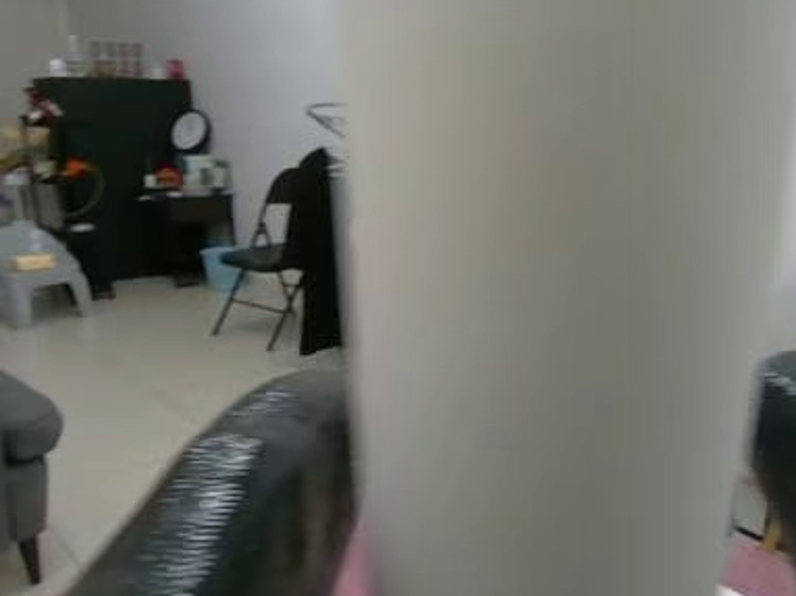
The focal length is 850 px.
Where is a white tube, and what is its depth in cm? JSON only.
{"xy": [580, 23], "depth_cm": 5.5}
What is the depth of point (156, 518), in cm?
6.5
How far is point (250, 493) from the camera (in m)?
0.069
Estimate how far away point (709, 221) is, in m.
0.061
